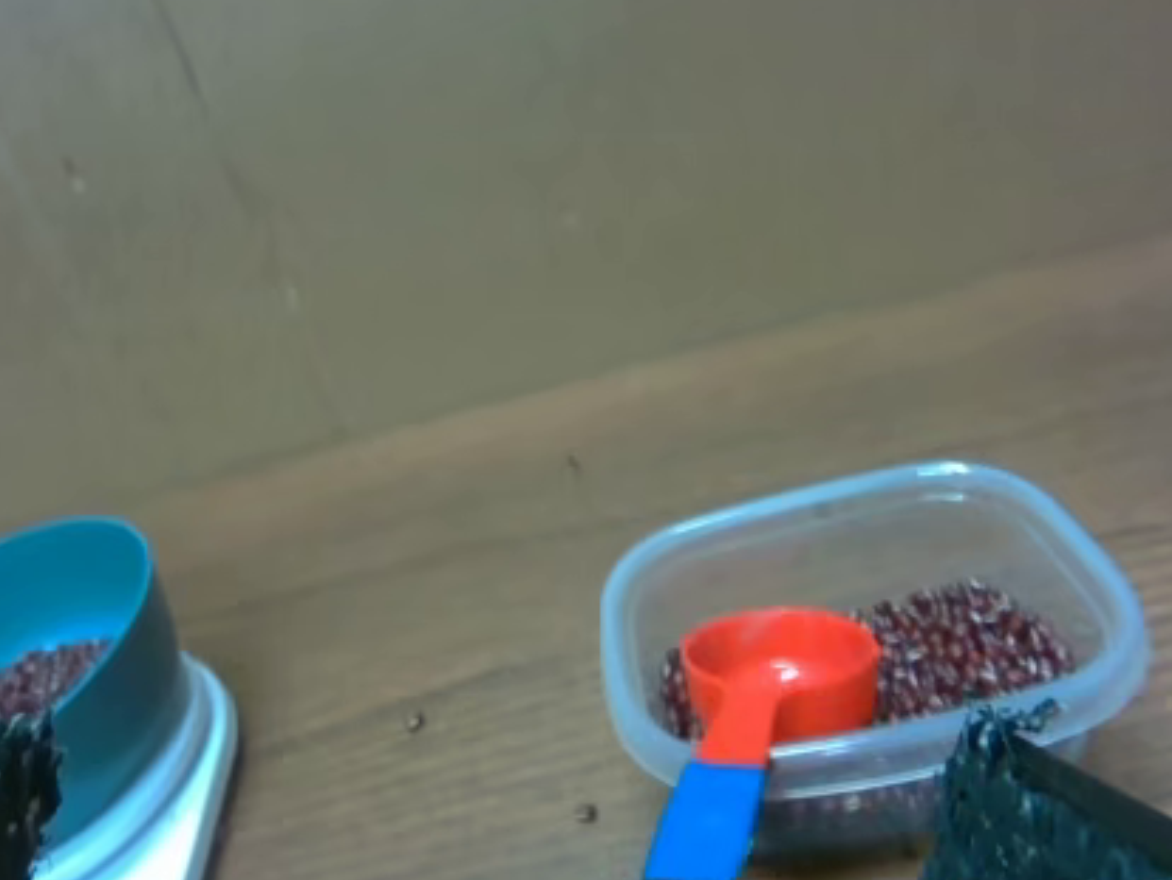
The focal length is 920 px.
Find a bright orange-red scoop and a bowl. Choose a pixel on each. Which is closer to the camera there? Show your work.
Bright orange-red scoop: at (782, 660), depth: about 33.0 cm
Bowl: at (46, 589), depth: about 44.8 cm
Comparison: 33.0 < 44.8
Closer to the camera: bright orange-red scoop
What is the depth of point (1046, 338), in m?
0.511
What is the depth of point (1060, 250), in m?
0.586
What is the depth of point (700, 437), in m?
0.530
